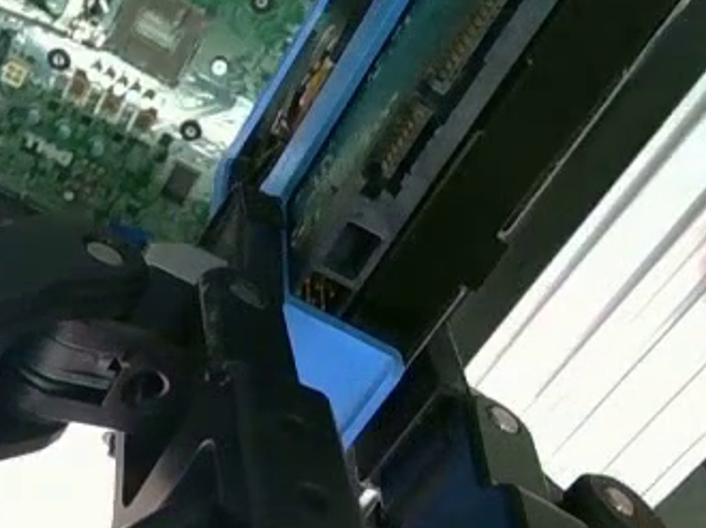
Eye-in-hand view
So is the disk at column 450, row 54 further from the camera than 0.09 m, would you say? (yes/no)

Yes.

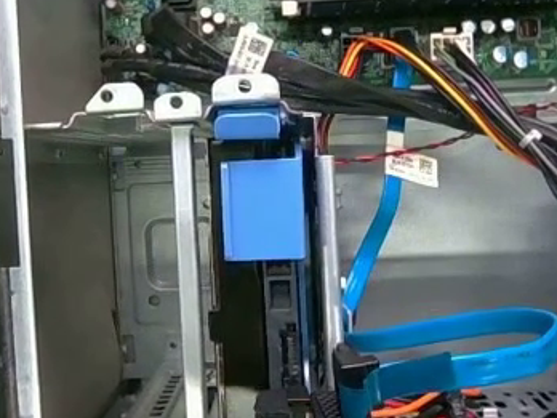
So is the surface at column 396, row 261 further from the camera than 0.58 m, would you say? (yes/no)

No.

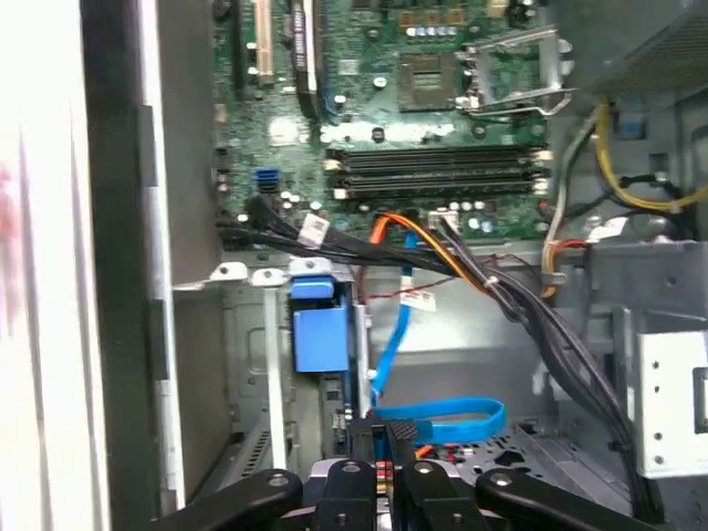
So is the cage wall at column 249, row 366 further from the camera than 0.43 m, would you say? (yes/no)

No.

